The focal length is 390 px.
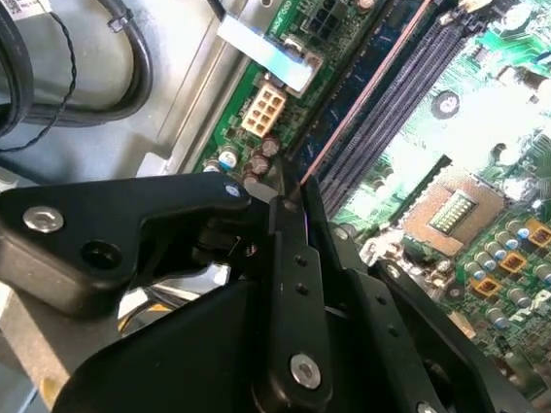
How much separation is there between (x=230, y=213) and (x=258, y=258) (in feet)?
0.049

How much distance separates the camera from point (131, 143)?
0.595 feet

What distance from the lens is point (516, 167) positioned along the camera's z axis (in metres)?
0.176

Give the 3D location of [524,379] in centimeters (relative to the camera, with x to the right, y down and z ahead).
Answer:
(14.8, 10.3, 22.8)

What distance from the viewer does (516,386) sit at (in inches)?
8.93

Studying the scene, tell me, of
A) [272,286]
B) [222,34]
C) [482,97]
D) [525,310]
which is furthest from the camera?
[525,310]

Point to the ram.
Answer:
(369, 91)

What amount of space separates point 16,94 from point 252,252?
10.9 cm

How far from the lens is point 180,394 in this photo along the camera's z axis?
0.191 ft

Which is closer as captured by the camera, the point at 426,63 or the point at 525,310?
the point at 426,63

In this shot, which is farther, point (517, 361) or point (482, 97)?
point (517, 361)

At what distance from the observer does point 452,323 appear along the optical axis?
104 millimetres

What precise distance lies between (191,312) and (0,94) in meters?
0.156

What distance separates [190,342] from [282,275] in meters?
0.025

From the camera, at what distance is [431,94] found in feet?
0.523

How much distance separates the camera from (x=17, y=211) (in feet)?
0.220

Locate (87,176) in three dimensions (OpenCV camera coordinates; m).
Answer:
(-0.092, -0.015, 0.188)

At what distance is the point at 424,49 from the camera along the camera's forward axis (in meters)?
0.145
